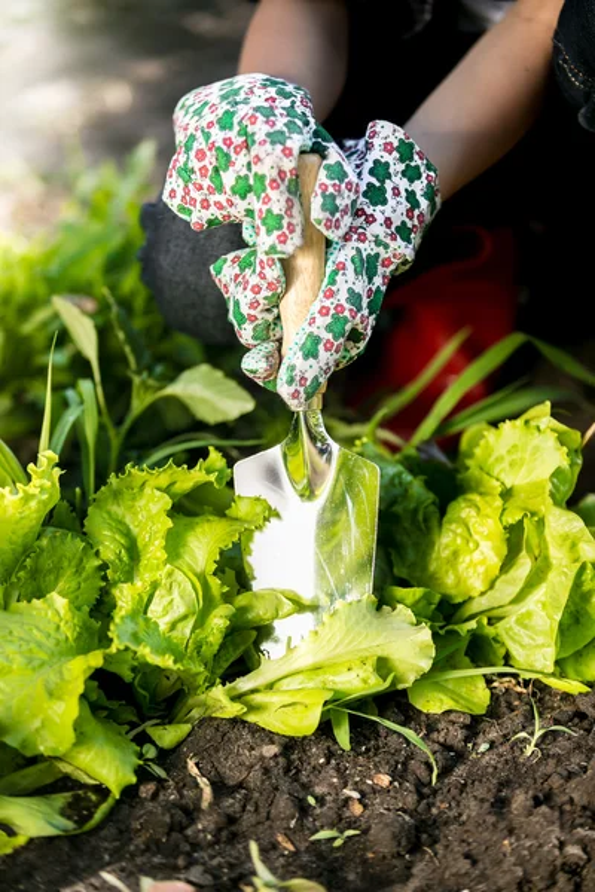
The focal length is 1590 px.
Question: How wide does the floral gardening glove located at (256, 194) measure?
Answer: About 0.105 metres, judging by the image.

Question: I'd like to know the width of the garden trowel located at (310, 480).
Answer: I'd estimate 0.081 metres.

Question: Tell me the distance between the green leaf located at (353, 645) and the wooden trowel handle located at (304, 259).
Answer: Looks like 0.216 metres.

